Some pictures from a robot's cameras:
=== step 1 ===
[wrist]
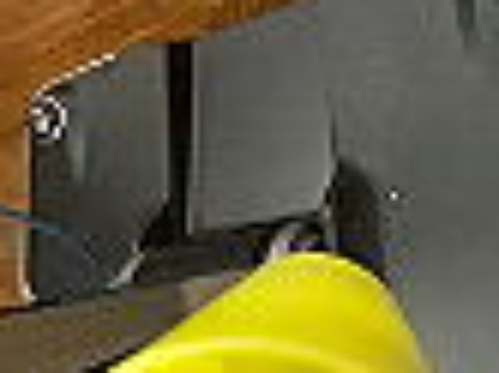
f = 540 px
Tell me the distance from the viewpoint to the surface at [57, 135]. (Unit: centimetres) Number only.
67
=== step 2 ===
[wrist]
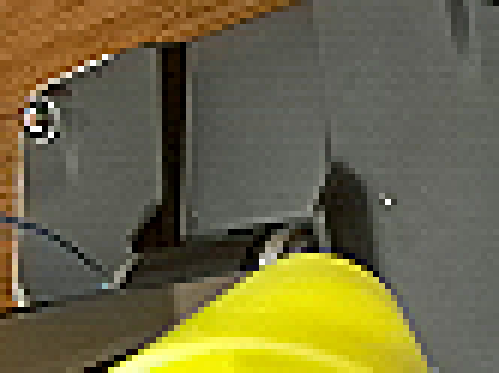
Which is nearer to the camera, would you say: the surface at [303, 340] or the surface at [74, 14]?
surface at [303, 340]
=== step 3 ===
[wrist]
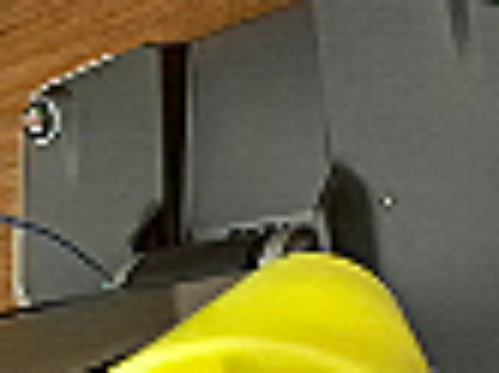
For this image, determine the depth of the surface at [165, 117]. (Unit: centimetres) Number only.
62
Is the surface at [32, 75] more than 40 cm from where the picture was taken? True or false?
true
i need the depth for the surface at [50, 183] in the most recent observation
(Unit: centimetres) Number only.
70
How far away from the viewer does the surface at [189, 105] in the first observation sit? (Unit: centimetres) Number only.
60
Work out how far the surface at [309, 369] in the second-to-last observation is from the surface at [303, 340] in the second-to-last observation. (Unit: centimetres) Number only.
5
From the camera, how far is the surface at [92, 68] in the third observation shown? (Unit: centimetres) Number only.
68
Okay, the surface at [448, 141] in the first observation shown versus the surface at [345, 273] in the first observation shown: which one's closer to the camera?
surface at [345, 273] in the first observation shown
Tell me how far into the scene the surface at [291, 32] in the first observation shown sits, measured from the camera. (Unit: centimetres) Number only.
56
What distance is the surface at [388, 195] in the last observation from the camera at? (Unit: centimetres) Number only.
44
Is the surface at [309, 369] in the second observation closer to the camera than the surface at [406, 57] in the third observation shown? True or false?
true
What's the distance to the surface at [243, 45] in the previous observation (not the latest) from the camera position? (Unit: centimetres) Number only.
60
